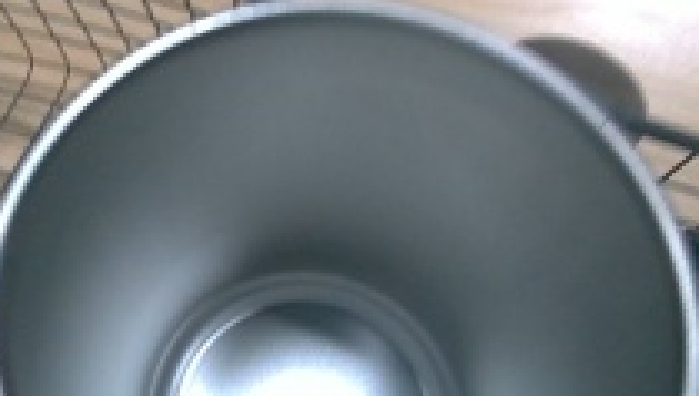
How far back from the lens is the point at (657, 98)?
23.6cm.

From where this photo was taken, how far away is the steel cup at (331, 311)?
Approximately 12.7cm.

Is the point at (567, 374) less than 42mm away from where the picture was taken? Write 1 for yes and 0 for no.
0

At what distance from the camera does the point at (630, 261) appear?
Around 9.1cm.

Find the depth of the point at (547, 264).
The camera is 10.0cm from the point at (547, 264).

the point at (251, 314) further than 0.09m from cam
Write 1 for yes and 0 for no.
1

